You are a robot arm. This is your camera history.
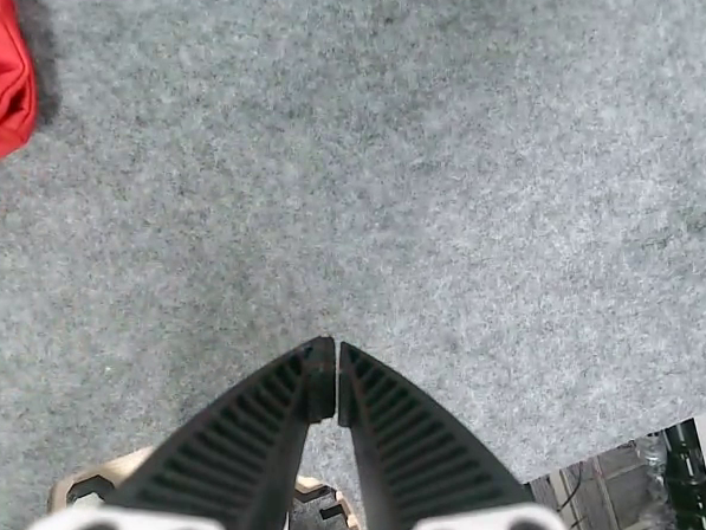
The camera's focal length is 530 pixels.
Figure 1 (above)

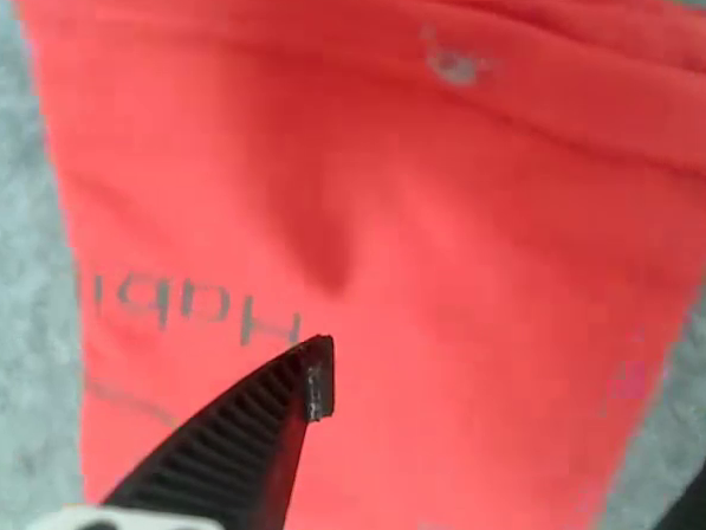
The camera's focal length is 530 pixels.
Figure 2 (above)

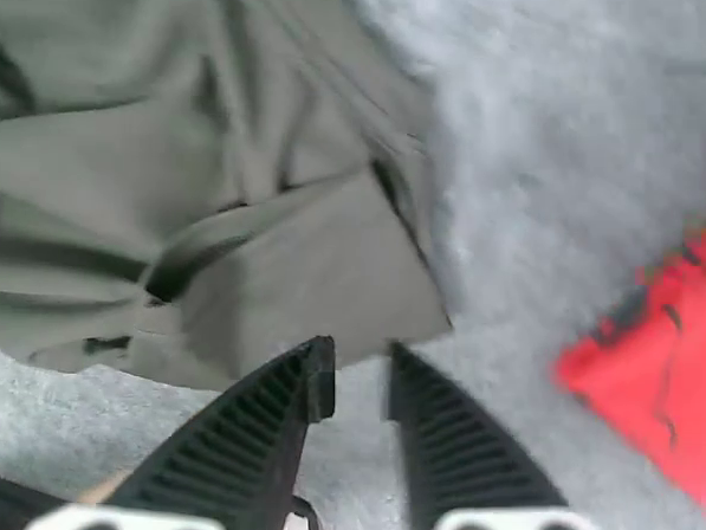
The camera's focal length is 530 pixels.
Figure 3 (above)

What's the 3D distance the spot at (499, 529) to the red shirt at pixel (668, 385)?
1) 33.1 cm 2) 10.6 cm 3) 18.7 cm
3
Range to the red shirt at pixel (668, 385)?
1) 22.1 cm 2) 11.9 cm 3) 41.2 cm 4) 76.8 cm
1
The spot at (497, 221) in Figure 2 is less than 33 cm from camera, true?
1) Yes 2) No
1
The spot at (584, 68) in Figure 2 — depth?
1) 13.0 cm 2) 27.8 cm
1
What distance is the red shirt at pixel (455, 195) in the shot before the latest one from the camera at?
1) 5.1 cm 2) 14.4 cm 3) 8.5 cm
2
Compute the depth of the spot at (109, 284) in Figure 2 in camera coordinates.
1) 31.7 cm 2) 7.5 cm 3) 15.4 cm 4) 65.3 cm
3
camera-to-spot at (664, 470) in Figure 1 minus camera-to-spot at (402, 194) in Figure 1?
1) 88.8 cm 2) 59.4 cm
1
